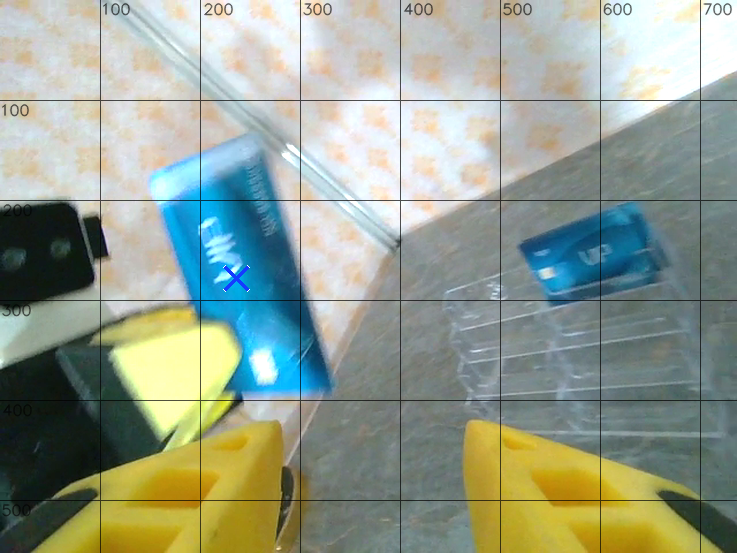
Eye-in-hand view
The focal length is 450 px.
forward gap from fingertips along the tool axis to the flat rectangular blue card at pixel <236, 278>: 6.9 cm
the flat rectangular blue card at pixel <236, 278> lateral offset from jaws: left: 4.7 cm
